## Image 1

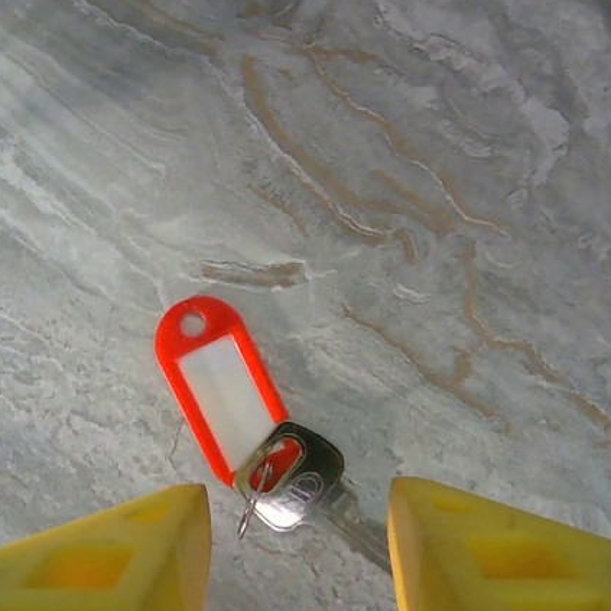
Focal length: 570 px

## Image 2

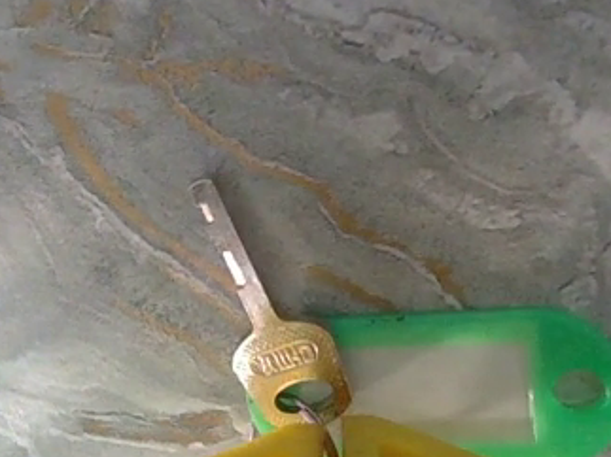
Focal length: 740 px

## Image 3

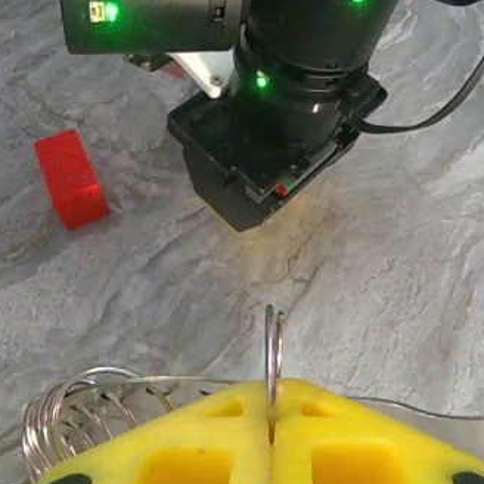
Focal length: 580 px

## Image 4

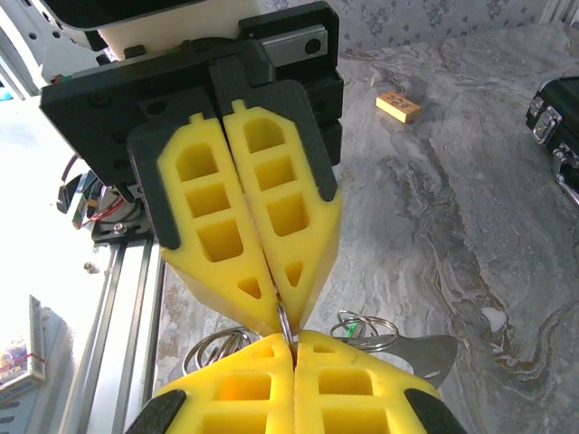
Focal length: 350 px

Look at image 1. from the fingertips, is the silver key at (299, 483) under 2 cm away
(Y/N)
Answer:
N.
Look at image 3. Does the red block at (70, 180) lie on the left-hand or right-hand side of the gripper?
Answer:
left
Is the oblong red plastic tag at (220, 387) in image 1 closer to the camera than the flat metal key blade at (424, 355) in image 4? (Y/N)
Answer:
Y.
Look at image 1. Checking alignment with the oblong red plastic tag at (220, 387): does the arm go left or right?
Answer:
left
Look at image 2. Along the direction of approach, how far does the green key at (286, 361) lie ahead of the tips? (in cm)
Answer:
0.7
